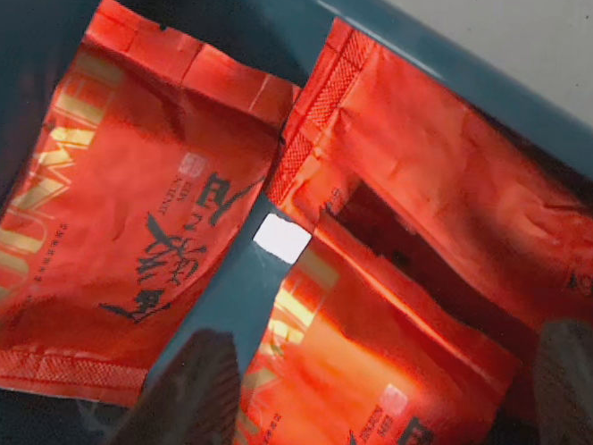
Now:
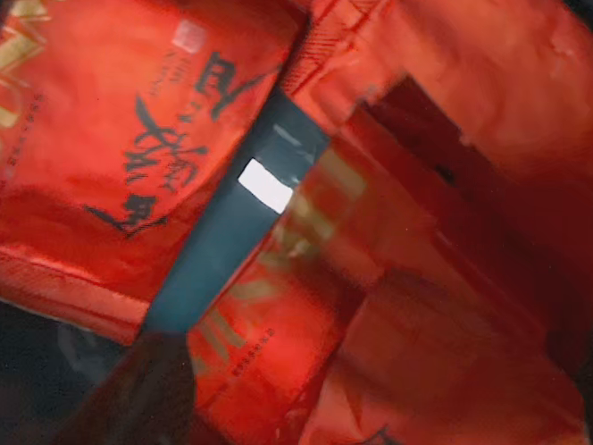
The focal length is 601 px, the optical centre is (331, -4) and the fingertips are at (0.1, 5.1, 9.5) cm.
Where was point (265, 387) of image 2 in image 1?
out of view
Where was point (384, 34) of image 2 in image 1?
[339, 145]
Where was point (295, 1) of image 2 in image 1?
[273, 124]
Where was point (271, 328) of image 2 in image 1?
[277, 412]
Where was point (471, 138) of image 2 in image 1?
[416, 224]
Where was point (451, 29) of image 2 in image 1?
[388, 137]
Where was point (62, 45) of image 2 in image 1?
[84, 183]
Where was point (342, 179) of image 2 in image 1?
[317, 272]
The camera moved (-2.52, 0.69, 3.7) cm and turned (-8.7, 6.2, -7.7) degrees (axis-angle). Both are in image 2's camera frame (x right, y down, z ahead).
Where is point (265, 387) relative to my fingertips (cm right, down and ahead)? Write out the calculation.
Match in image 1: out of view, so can't triangulate
Depth: about 12.4 cm
Right of the camera: about -1.4 cm
Down from the camera: about 7.5 cm
From the fingertips = (right, down, depth) - fingertips = (-1.4, 7.5, 12.4) - (0.1, 5.1, 9.5) = (-1.5, 2.4, 2.9) cm
If I closed now, would that point be between the fingertips? no
